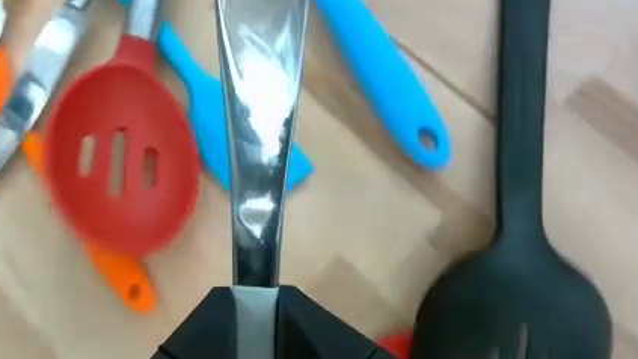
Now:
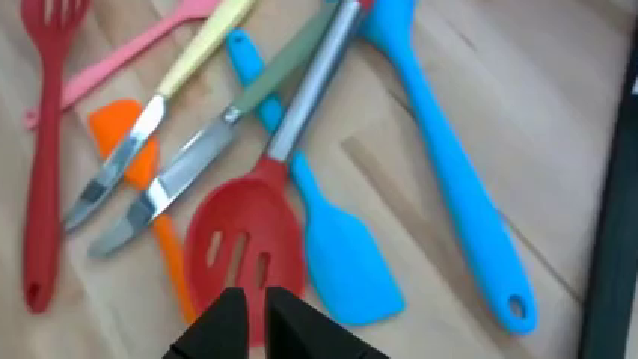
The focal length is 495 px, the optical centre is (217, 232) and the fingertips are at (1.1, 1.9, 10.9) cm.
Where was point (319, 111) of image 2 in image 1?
out of view
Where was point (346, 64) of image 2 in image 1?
out of view
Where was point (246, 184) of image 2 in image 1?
[109, 73]
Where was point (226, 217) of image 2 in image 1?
[95, 117]
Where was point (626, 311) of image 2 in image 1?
[539, 120]
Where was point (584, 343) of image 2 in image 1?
[500, 160]
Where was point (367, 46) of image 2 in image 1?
out of view
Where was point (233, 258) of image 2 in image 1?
[113, 162]
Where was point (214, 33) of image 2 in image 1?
out of view
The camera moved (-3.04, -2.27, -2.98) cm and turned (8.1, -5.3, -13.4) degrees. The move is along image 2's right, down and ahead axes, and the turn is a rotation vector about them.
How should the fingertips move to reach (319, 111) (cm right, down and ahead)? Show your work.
In image 1: out of view, so can't triangulate
Depth ≈ 30.6 cm
Right of the camera = (x − centre x) × depth ÷ focal length = (319 − 217) × 30.6 ÷ 495 = 6.3 cm
Down from the camera = (y − centre y) × depth ÷ focal length = (111 − 232) × 30.6 ÷ 495 = -7.5 cm
From the fingertips = (right, down, depth) − fingertips = (6.3, -7.5, 30.6) − (1.1, 1.9, 10.9) = (5.2, -9.4, 19.7) cm
Between the fingers? no
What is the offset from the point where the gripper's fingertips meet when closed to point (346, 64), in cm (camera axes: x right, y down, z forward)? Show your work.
In image 1: out of view, so can't triangulate
Depth ≈ 31.1 cm
Right of the camera = (x − centre x) × depth ÷ focal length = (346 − 217) × 31.1 ÷ 495 = 8.1 cm
Down from the camera = (y − centre y) × depth ÷ focal length = (64 − 232) × 31.1 ÷ 495 = -10.6 cm
From the fingertips = (right, down, depth) − fingertips = (8.1, -10.6, 31.1) − (1.1, 1.9, 10.9) = (7.0, -12.5, 20.2) cm
Between the fingers? no
